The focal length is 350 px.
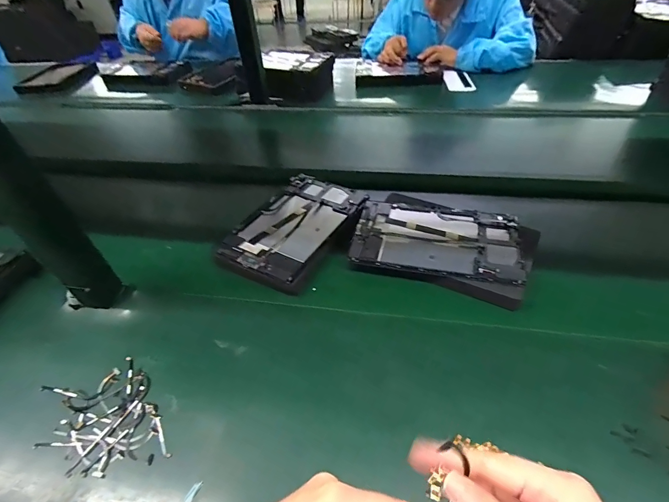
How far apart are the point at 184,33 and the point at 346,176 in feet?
3.469

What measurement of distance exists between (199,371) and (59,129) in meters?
0.846

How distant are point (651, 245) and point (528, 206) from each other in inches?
7.89

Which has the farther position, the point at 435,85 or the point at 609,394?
the point at 435,85

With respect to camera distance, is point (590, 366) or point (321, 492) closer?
point (321, 492)

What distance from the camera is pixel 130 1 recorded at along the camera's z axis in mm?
1414

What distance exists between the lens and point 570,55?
44.09 inches

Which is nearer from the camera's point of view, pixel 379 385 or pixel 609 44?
pixel 379 385

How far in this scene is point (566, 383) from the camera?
43.1cm

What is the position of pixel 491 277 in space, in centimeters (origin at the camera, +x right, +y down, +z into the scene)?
(20.9, 3.6, 46.0)

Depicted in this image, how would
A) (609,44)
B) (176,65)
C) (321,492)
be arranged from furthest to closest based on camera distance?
(176,65) > (609,44) > (321,492)

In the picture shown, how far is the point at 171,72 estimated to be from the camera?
4.120 ft

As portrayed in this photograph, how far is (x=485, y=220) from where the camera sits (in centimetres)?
54.7

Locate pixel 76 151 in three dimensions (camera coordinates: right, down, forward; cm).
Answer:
(-69.6, -26.5, 97.7)

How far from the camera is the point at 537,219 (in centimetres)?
64.3

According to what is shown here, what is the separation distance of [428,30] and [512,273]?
101.8 cm

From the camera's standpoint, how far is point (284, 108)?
993 mm

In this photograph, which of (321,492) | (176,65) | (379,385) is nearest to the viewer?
(321,492)

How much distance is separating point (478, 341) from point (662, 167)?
876 millimetres

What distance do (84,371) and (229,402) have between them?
19.7 centimetres

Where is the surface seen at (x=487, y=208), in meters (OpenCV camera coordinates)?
(0.290, -0.078, 0.661)

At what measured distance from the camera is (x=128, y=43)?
57.35 inches

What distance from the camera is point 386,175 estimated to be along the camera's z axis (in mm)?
687
